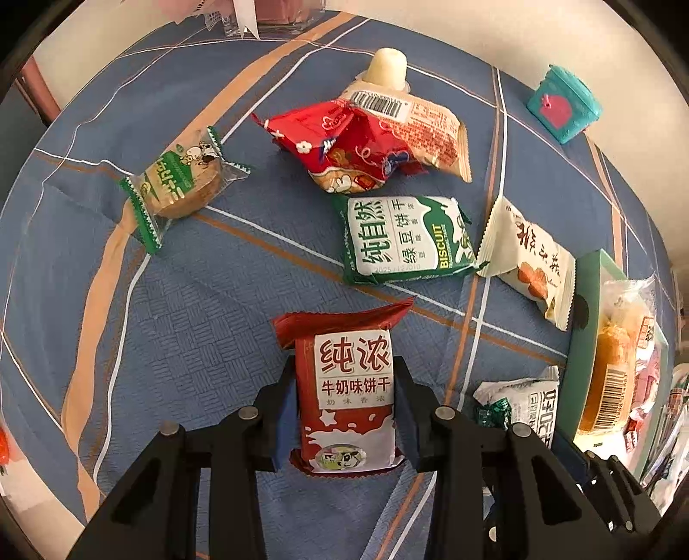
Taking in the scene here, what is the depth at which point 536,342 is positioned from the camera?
0.14 metres

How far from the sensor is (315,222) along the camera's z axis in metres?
0.14

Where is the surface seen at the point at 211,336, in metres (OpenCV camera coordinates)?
(-0.068, 0.021, 0.123)

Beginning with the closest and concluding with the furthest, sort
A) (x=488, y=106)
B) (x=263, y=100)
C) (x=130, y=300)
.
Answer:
1. (x=130, y=300)
2. (x=263, y=100)
3. (x=488, y=106)

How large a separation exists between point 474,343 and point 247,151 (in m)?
0.19

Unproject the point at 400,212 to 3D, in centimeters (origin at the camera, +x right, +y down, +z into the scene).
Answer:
(2.8, -4.1, 12.3)

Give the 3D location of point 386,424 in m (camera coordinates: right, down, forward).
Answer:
(0.018, 0.052, 0.099)

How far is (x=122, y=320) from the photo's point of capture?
0.382ft

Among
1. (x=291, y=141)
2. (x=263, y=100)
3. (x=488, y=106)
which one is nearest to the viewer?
(x=291, y=141)

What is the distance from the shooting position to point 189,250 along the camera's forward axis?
0.428ft

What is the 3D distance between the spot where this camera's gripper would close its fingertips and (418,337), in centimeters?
4.3

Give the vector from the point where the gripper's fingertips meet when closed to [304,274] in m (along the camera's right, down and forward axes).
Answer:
(-0.020, -0.046, 0.006)

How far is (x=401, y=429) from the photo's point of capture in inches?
3.52

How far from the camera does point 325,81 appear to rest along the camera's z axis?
0.557 ft

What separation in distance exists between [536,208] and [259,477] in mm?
268

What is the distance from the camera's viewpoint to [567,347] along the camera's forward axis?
0.484ft

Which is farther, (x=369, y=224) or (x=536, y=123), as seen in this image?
(x=536, y=123)

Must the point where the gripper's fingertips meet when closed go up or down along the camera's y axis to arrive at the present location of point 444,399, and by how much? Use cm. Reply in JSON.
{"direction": "down", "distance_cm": 2.2}

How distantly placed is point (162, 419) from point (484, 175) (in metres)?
0.27

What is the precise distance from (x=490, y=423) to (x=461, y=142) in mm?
170

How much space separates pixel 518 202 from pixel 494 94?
0.16m

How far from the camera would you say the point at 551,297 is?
0.444 feet

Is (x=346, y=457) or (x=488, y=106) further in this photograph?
(x=488, y=106)

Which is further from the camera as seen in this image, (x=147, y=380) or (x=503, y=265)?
(x=503, y=265)

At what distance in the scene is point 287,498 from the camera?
10.9 centimetres

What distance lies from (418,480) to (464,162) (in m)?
0.19

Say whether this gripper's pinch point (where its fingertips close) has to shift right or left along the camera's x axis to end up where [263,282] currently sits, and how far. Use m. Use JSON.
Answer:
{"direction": "left", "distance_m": 0.041}
